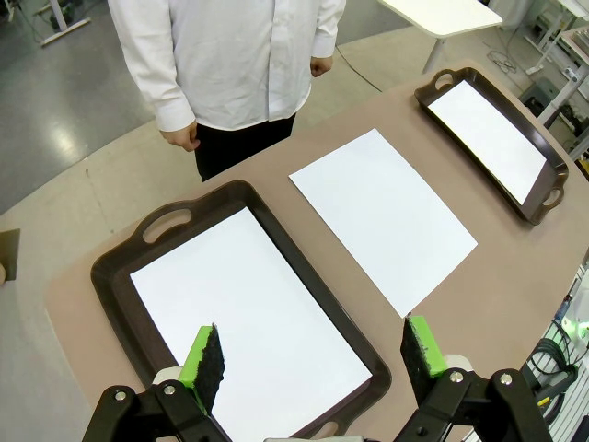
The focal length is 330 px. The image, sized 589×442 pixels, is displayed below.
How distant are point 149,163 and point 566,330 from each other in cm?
177.5

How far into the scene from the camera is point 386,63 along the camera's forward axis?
2.112m

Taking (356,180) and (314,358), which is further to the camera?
(356,180)

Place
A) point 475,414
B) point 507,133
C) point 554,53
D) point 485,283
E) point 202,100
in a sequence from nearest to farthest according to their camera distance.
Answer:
point 475,414 < point 485,283 < point 202,100 < point 507,133 < point 554,53

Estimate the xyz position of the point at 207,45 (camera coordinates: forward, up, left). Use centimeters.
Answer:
(50.7, 31.1, 14.8)

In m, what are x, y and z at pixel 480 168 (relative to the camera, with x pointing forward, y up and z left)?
(0.610, 0.116, -0.391)

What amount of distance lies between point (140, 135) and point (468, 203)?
1582 millimetres

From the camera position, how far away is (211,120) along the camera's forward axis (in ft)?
2.237

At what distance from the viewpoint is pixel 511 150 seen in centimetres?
64.5

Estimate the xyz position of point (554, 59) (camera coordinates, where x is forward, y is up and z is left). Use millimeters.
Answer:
(2427, 1772, -2805)

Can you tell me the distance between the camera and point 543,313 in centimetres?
49.7

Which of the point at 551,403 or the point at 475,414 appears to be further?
the point at 551,403

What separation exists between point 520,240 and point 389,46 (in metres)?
2.183

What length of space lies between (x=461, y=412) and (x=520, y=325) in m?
0.550

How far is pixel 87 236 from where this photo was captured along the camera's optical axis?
53.20 inches

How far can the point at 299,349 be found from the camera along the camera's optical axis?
443mm

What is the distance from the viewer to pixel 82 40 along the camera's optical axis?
1.897 meters

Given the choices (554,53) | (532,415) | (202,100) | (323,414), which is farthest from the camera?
(554,53)

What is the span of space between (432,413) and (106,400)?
0.310 feet

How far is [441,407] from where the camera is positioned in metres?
0.076

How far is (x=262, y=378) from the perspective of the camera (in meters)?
0.422

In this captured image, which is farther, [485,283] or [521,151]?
[521,151]

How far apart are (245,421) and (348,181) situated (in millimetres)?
413
